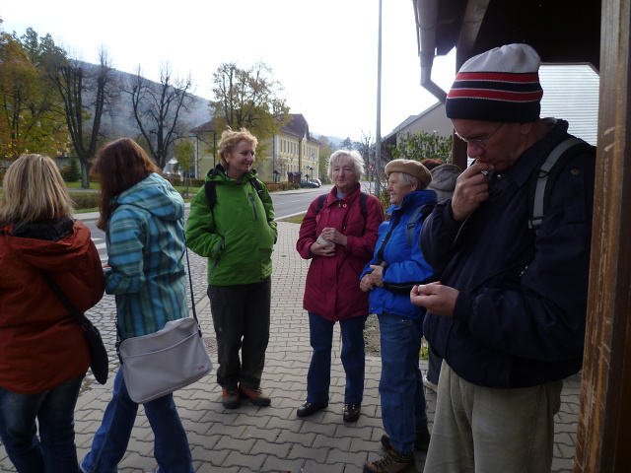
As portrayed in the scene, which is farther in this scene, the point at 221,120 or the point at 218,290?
the point at 221,120

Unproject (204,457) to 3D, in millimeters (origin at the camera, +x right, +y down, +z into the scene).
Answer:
(-714, 1425, 3092)

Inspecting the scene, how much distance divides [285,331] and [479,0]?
13.7 feet

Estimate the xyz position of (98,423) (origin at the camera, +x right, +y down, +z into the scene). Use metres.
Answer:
(-1.62, 1.39, 3.57)

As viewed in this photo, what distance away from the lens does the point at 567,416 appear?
3533mm

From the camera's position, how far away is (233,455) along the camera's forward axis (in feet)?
10.2

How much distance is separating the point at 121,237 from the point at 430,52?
11.3ft

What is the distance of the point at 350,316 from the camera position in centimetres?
332

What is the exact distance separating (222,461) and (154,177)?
182 cm

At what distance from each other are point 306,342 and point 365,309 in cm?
228

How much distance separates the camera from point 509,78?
55.5 inches

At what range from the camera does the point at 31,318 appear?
85.6 inches

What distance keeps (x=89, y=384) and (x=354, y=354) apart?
2.53 m

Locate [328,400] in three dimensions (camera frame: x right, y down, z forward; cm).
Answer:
(10, 129, 378)

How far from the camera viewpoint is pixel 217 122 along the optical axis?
42344 millimetres

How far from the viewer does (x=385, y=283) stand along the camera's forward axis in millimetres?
2791

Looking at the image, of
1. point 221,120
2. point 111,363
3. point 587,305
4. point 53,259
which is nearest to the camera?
point 587,305

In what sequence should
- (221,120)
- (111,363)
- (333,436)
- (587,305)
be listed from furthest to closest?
(221,120) → (111,363) → (333,436) → (587,305)

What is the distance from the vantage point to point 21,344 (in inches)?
85.7

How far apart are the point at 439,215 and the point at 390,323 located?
1263 millimetres

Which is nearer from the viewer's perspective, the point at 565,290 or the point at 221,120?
the point at 565,290

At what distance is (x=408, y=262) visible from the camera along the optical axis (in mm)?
2689
